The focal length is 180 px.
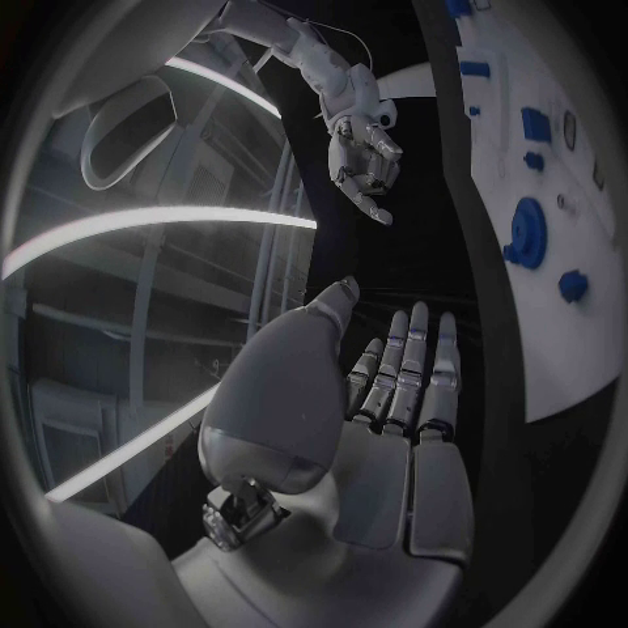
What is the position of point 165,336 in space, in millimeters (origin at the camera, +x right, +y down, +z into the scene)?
(-1801, 194, 1635)

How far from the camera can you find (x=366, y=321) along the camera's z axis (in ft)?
3.69

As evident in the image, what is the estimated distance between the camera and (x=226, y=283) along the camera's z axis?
2089 millimetres

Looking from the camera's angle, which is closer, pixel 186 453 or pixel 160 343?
pixel 186 453

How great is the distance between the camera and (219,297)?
2009mm

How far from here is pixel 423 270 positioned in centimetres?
101.6

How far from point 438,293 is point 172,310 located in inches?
102.15

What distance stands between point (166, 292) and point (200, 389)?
1084mm

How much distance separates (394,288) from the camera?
3.647 ft

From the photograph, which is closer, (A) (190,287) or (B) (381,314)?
(B) (381,314)

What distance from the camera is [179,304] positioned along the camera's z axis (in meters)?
1.75

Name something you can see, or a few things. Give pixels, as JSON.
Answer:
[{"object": "board", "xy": [556, 287]}]

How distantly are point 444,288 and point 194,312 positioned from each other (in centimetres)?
248.3

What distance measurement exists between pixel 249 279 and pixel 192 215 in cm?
106.8

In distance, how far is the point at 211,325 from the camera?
2003 millimetres

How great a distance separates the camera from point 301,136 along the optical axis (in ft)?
3.85

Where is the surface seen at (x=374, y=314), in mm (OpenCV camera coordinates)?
(383, -11, 1109)

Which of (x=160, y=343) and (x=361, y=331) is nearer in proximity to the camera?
(x=361, y=331)
